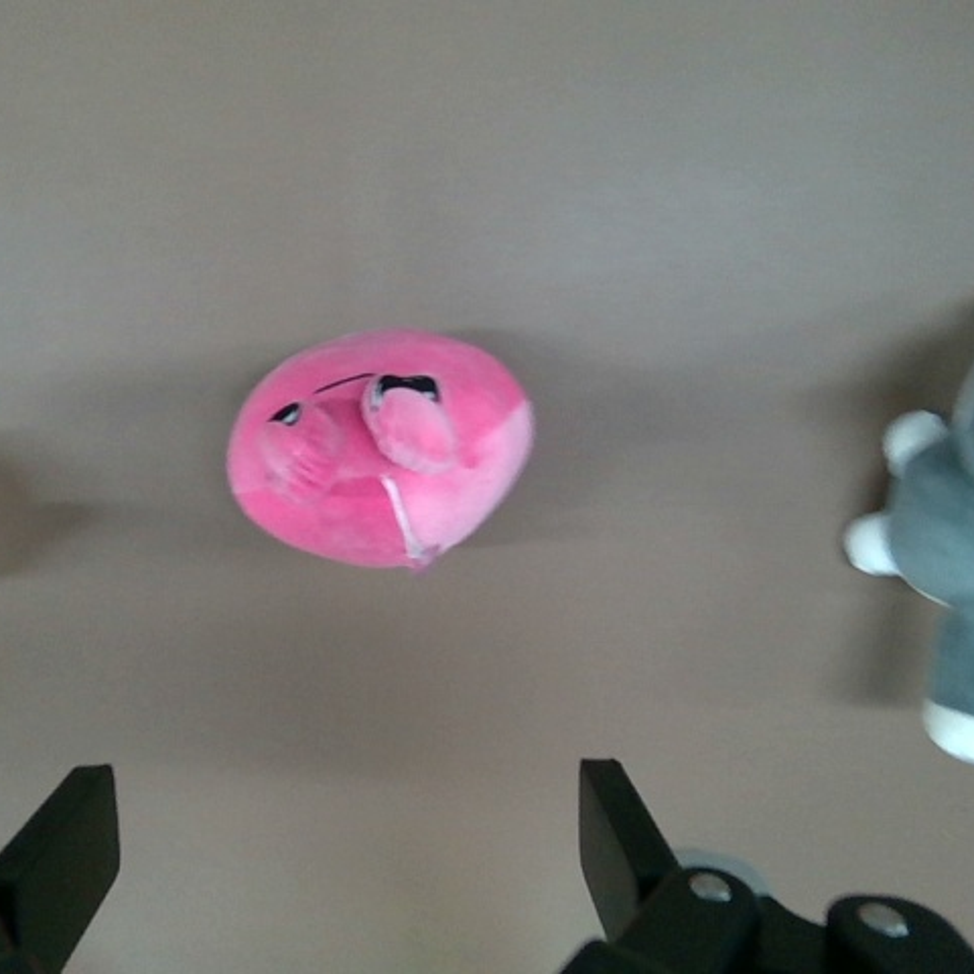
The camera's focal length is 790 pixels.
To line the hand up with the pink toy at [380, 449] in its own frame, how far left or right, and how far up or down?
Move 0.3 centimeters to the right and 5.3 centimeters up.

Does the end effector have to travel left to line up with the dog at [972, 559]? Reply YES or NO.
NO.

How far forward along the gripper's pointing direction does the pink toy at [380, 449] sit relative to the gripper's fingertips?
The pink toy at [380, 449]: 24.3 centimeters.

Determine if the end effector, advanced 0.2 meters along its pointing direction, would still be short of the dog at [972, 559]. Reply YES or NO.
YES.

